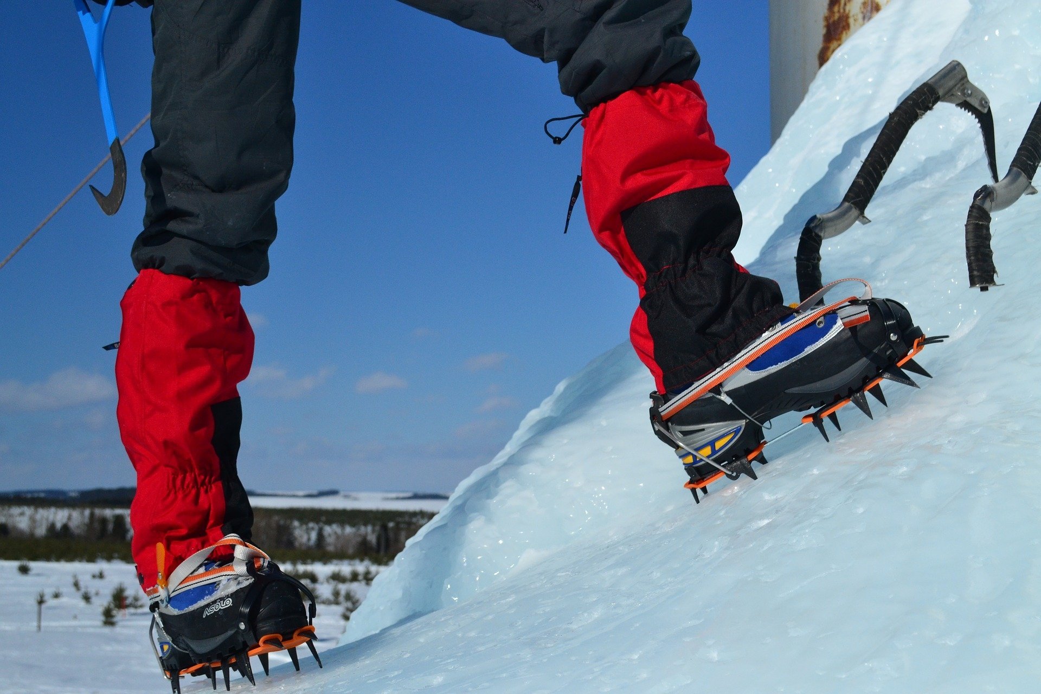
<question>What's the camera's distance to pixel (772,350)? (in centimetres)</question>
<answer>around 126.0 centimetres</answer>
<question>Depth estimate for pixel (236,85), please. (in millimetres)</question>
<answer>around 1480 millimetres</answer>
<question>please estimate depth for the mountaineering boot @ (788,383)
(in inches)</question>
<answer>around 50.0 inches</answer>
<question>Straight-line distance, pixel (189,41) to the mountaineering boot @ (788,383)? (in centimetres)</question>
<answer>around 86.5 centimetres</answer>
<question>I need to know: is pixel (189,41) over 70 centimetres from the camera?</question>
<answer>yes</answer>
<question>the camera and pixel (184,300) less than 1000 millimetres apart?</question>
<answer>no</answer>
